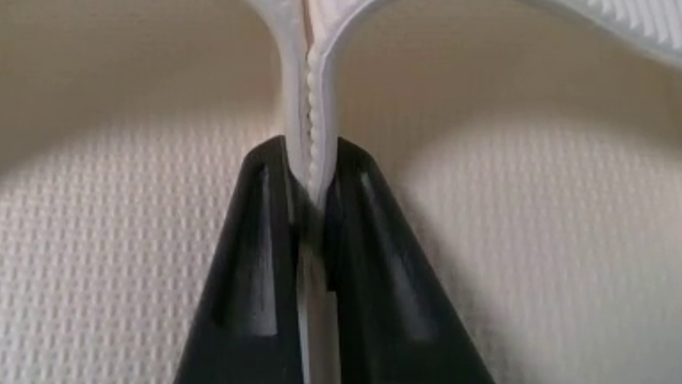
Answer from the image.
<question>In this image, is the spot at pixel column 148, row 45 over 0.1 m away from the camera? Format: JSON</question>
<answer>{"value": true}</answer>
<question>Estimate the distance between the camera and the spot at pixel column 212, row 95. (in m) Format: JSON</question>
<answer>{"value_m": 0.211}</answer>
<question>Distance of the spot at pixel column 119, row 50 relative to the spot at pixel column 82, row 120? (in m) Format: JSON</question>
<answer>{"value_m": 0.030}</answer>
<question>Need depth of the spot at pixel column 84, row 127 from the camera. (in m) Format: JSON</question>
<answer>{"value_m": 0.208}</answer>
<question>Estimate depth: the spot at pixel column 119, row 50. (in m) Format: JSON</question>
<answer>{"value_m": 0.211}</answer>
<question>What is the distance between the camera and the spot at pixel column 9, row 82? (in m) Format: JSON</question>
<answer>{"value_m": 0.202}</answer>
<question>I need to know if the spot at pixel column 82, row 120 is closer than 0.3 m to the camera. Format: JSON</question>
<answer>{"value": true}</answer>
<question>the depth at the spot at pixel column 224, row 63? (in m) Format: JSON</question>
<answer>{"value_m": 0.207}</answer>
